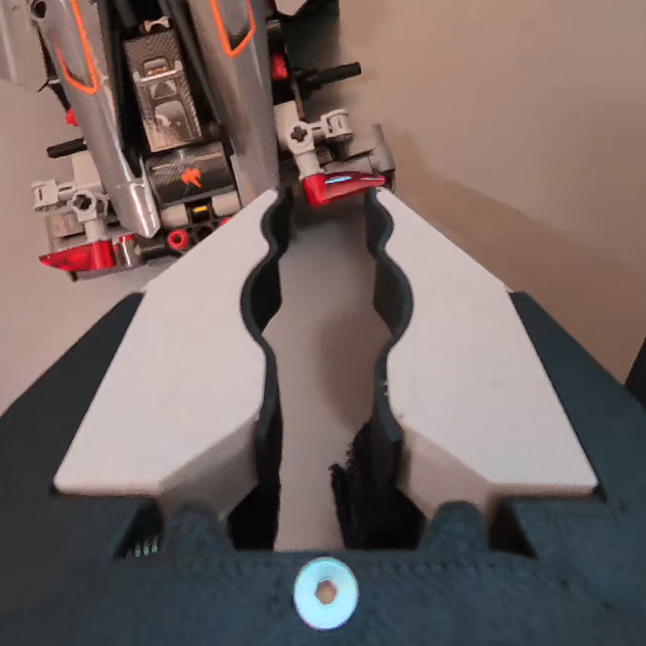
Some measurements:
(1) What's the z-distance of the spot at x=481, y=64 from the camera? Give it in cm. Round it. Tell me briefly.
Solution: I'd estimate 18 cm.
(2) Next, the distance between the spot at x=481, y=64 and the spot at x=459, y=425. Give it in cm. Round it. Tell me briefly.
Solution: Best guess: 16 cm.
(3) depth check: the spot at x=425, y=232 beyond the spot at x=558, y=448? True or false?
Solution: true
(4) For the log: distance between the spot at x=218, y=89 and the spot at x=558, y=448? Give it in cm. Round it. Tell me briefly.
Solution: roughly 13 cm
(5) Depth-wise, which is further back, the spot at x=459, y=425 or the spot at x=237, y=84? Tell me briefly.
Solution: The spot at x=237, y=84 sits farther back.
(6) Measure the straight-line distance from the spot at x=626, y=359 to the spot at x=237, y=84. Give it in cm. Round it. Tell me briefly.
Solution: About 17 cm apart.
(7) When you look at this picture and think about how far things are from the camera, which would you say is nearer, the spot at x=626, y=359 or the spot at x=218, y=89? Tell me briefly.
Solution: The spot at x=218, y=89, it seems.
